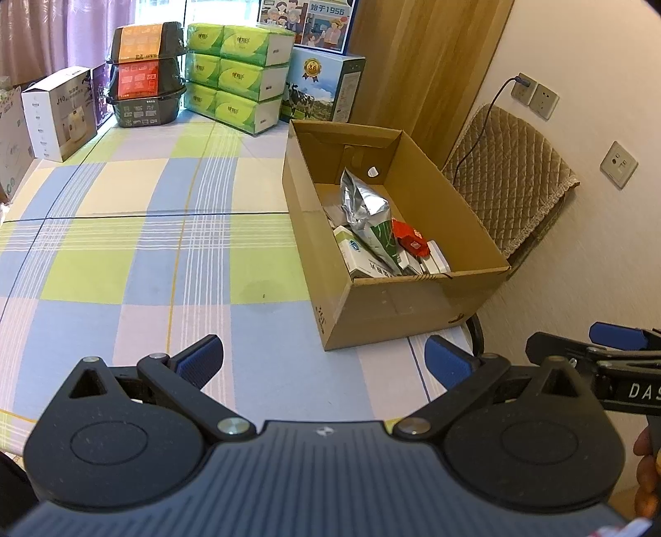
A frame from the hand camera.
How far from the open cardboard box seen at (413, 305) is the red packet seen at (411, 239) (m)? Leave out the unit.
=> 0.112
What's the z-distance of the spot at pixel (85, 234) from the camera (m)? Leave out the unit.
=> 0.379
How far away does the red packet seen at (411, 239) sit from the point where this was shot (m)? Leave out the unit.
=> 0.393
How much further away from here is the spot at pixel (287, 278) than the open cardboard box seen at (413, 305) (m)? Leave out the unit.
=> 0.099
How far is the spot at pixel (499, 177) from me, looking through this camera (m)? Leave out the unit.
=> 0.755
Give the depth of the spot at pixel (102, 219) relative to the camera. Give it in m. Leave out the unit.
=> 0.406
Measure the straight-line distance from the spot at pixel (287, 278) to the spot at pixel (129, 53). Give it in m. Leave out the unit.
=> 0.611
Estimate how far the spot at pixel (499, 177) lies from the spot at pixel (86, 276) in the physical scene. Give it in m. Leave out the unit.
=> 0.965
